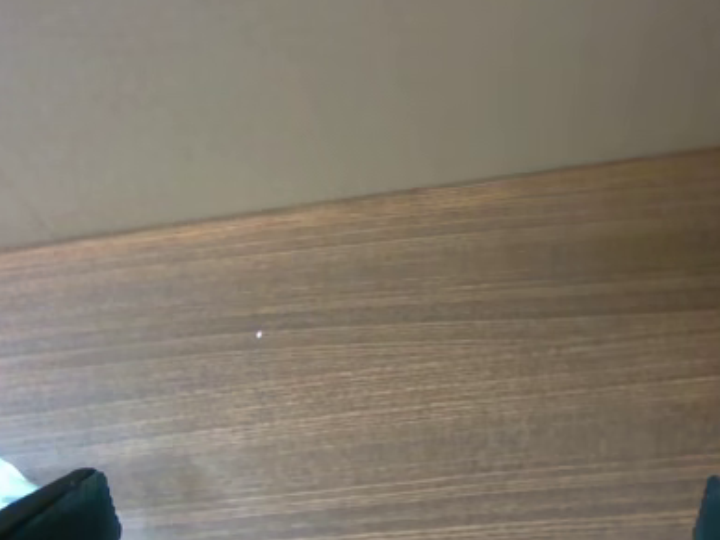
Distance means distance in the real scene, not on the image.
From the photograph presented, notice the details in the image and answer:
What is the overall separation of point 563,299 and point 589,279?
25 millimetres

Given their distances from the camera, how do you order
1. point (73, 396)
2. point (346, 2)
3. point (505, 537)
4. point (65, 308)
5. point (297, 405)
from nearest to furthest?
1. point (505, 537)
2. point (346, 2)
3. point (297, 405)
4. point (73, 396)
5. point (65, 308)

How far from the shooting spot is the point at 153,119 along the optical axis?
38.9 cm

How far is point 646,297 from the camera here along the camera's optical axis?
376 millimetres

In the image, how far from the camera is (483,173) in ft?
1.46

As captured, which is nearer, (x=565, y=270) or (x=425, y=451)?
(x=425, y=451)

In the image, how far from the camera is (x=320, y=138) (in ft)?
1.34

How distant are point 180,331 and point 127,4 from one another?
0.20 metres

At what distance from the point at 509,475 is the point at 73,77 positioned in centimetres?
33.7

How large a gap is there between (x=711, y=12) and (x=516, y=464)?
0.954 ft

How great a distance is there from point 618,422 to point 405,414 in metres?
0.12

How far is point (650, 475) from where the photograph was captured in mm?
314

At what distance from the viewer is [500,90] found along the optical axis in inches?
15.13

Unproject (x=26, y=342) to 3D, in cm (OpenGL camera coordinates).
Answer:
(-22.4, -4.9, -42.2)

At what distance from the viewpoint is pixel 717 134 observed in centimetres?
42.8

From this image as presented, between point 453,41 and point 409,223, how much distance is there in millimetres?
132

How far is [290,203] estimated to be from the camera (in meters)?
0.46

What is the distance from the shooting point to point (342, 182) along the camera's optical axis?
44.6cm

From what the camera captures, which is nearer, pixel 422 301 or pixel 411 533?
pixel 411 533

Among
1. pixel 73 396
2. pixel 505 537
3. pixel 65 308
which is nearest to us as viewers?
pixel 505 537

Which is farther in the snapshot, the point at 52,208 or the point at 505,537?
the point at 52,208

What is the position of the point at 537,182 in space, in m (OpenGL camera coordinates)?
(0.133, 0.065, -0.442)

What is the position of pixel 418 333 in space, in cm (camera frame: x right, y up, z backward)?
(3.8, -4.1, -38.5)
